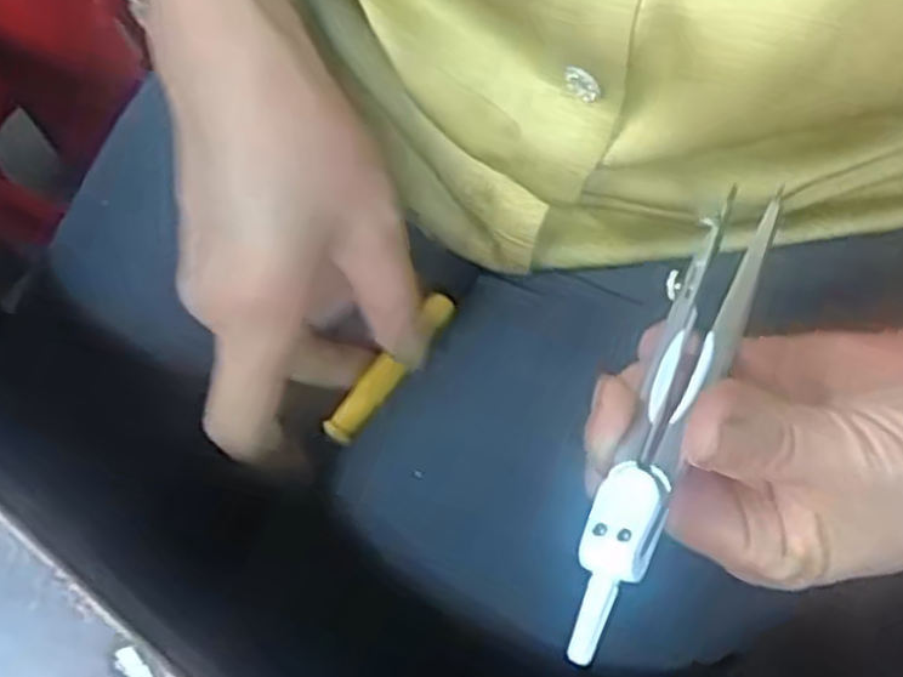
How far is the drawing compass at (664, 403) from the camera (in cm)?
22.2
